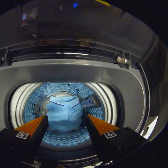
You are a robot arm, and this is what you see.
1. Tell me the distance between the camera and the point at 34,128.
Around 7.6cm.
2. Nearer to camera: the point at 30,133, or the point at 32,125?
The point at 30,133.
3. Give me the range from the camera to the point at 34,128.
Around 7.6cm.
